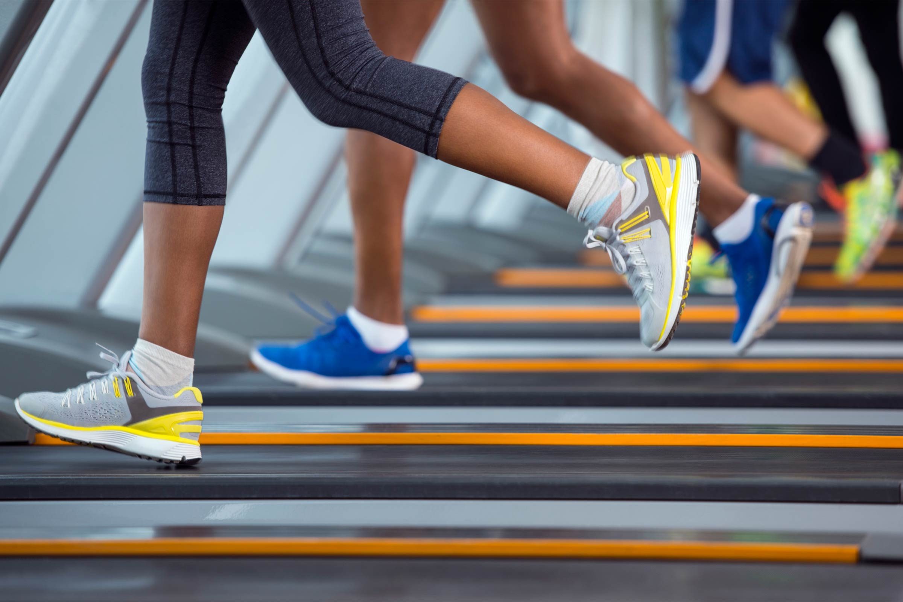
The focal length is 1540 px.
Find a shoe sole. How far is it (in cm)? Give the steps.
Pixel: (682, 243)
Edge pixels: (664, 347), (694, 154)
Span in pixels = sqrt((694 - 664)^2 + (347 - 154)^2) = 195 px
Physical span ≈ 26.2 cm
Depth = focal length * physical span / span in pixels = 1540 * 26.2 / 195 = 206.9 cm
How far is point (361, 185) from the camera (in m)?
2.476
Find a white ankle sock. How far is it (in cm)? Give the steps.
Pixel: (601, 194)
Edge pixels: (582, 223), (619, 165)
Span in pixels = sqrt((619 - 582)^2 + (223 - 165)^2) = 69 px
Physical span ≈ 8.9 cm
Depth = focal length * physical span / span in pixels = 1540 * 8.9 / 69 = 198.6 cm
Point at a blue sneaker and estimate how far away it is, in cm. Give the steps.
Pixel: (339, 362)
Edge pixels: (251, 354), (415, 367)
Span in pixels = sqrt((415 - 251)^2 + (367 - 354)^2) = 165 px
Physical span ≈ 27.9 cm
Depth = focal length * physical span / span in pixels = 1540 * 27.9 / 165 = 260.4 cm
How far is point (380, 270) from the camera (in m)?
2.518
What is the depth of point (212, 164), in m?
2.041
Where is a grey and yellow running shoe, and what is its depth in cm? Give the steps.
Pixel: (655, 241)
Edge pixels: (650, 347), (659, 156)
Span in pixels = sqrt((659 - 650)^2 + (347 - 156)^2) = 191 px
Physical span ≈ 25.5 cm
Depth = focal length * physical span / span in pixels = 1540 * 25.5 / 191 = 205.6 cm
